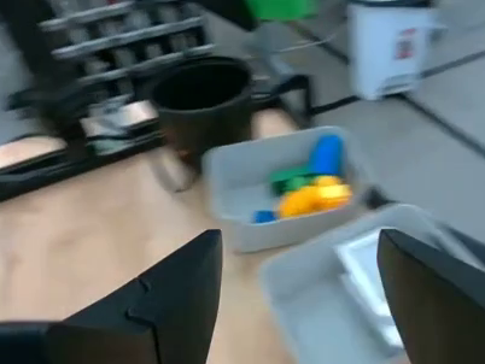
The distance from the camera to the blue block @ column 328, row 147 comes out to 537mm.
Side to side, the width of the blue block @ column 328, row 147 is about 39mm.
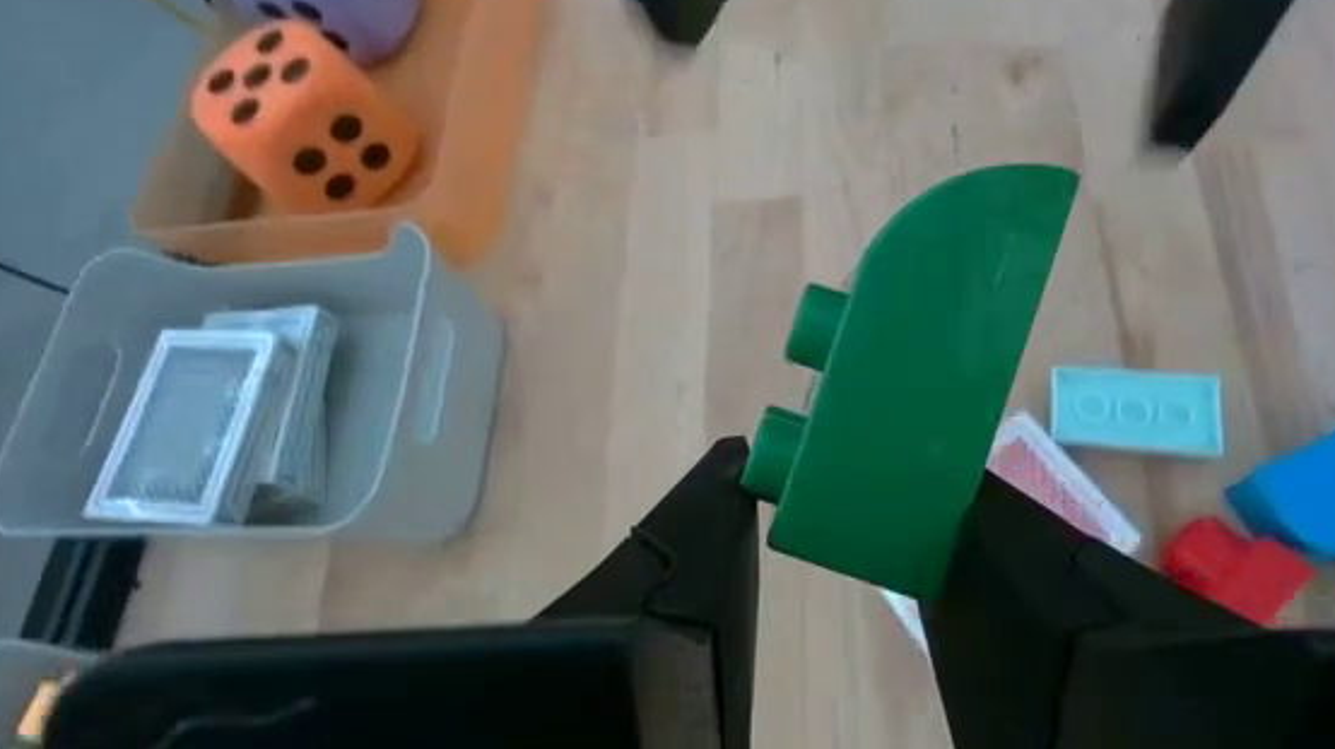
The distance from the camera to the green block @ column 863, row 468 comes out to 81mm.
Side to side, the width of the green block @ column 863, row 468 is about 23mm.
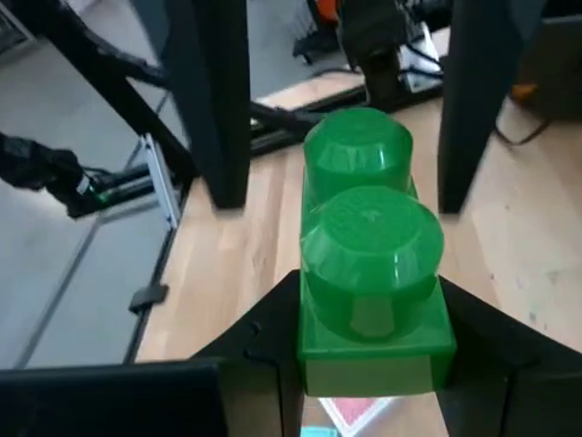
The distance from the camera to the green block @ column 377, row 345 comes out to 74mm.
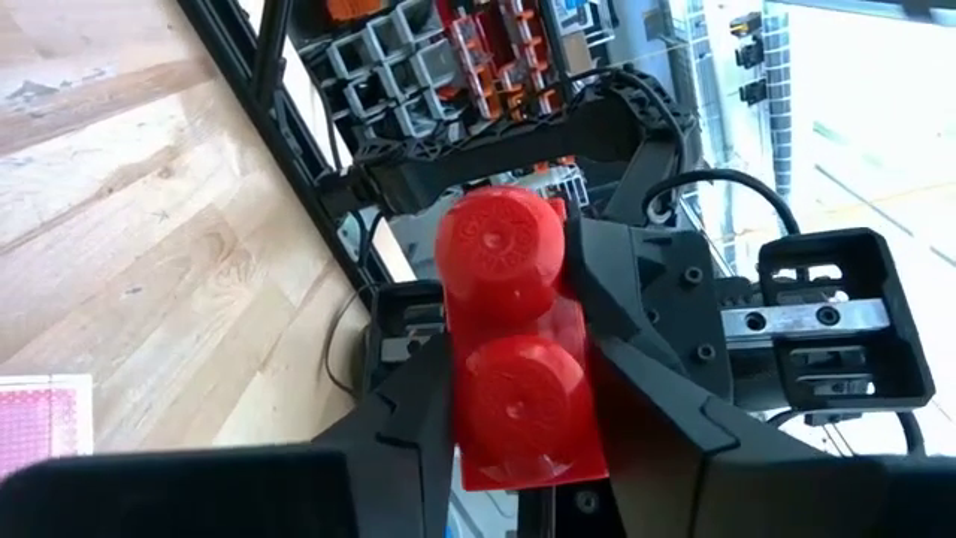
The distance from the camera to the red block @ column 526, row 426 comes out to 84mm.
